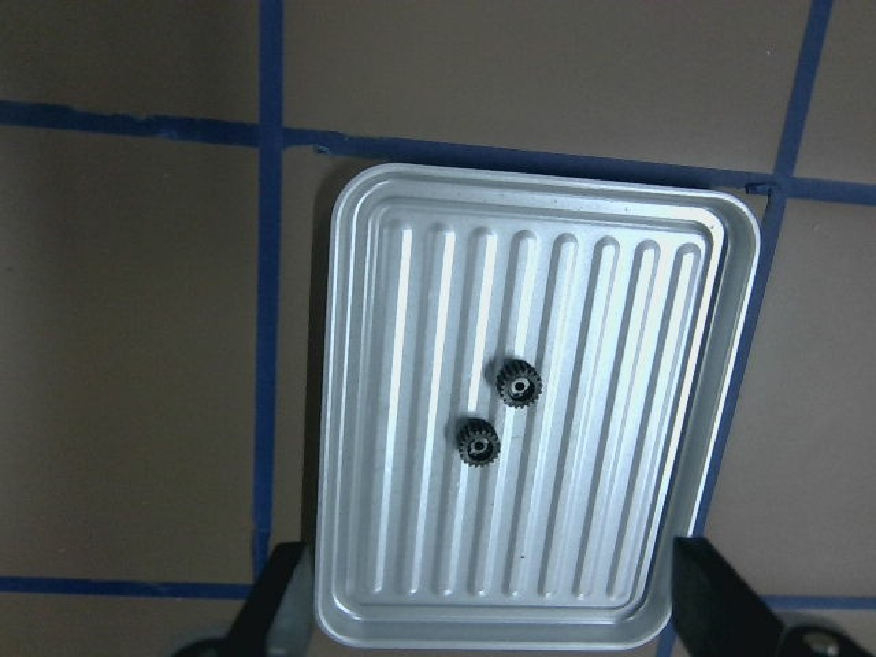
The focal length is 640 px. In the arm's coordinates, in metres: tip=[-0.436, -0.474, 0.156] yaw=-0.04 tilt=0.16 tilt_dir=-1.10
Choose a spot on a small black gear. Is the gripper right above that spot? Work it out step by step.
Small black gear: pixel (518, 382)
Where the gripper would land: (439, 367)
Error right in the image ≈ 0.038 m
Error up in the image ≈ -0.007 m
Image right, in the arm's axes = (cos(yaw), sin(yaw)) = (cos(-0.04), sin(-0.04)) = (0.999, -0.040)
Image up, in the arm's axes = (-sin(yaw), cos(yaw)) = (0.040, 0.999)
Move = error right × image right + error up × image up = 0.038 × (0.999, -0.040) + (-0.007) × (0.040, 0.999) = (0.038, -0.009) m
Target = tip + move = (-0.436, -0.474) + (0.038, -0.009) = (-0.398, -0.483) m
Distance to move = √(0.038² + (-0.009)²) = 0.039 m
Lined up (within 0.02 m)? 0.039 ≥ 0.02, so no
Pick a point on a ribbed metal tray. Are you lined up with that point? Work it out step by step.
Ribbed metal tray: pixel (612, 286)
Where the gripper would land: (439, 367)
Error right in the image ≈ 0.085 m
Error up in the image ≈ 0.037 m
Image right, in the arm's axes = (cos(yaw), sin(yaw)) = (cos(-0.04), sin(-0.04)) = (0.999, -0.040)
Image up, in the arm's axes = (-sin(yaw), cos(yaw)) = (0.040, 0.999)
Move = error right × image right + error up × image up = 0.085 × (0.999, -0.040) + 0.037 × (0.040, 0.999) = (0.086, 0.034) m
Target = tip + move = (-0.436, -0.474) + (0.086, 0.034) = (-0.350, -0.440) m
Distance to move = √(0.086² + 0.034²) = 0.092 m
Lined up (within 0.02 m)? 0.092 ≥ 0.02, so no
